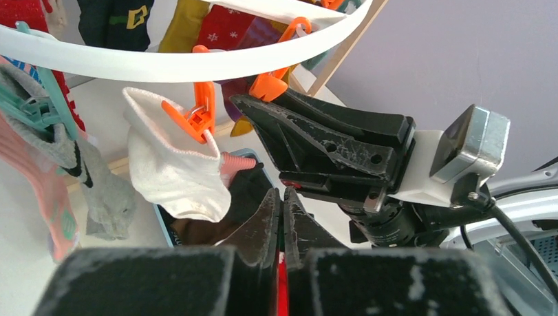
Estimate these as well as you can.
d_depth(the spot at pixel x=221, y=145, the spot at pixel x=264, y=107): 44.8 centimeters
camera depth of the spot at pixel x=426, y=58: 71.6 centimeters
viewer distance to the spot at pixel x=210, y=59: 14.4 centimeters
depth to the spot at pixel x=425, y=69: 73.3 centimeters
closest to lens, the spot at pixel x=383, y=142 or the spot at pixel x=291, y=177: the spot at pixel x=383, y=142
